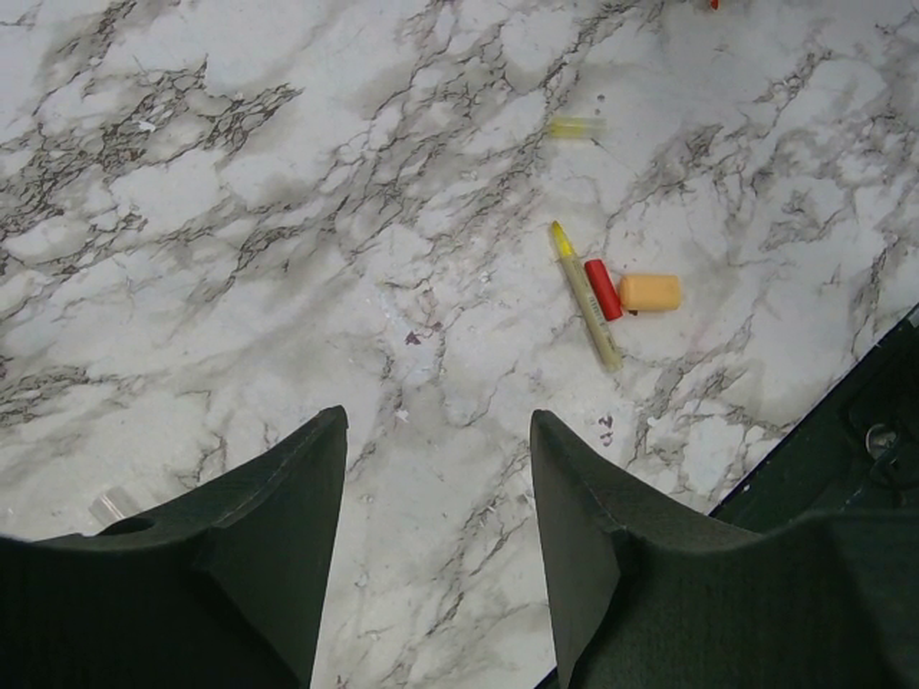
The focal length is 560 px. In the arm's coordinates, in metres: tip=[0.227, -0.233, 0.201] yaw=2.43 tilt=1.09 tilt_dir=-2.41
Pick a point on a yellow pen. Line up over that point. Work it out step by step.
Yellow pen: pixel (588, 300)
Spot straight below the gripper: (375, 447)
Gap right in the picture: about 0.133 m
Gap up in the picture: about 0.094 m
Picture right, in the arm's axes = (cos(yaw), sin(yaw)) = (cos(2.43), sin(2.43)) = (-0.757, 0.653)
Picture up, in the arm's axes = (-sin(yaw), cos(yaw)) = (-0.653, -0.757)
Move = gap right * picture right + gap up * picture up = 0.133 * (-0.757, 0.653) + 0.094 * (-0.653, -0.757) = (-0.162, 0.016) m
Target = tip + move = (0.227, -0.233) + (-0.162, 0.016) = (0.065, -0.217) m
Distance to move = sqrt((-0.162)^2 + 0.016^2) = 0.163 m
Lined up before the move (within 0.02 m)? 0.163 >= 0.02, so no
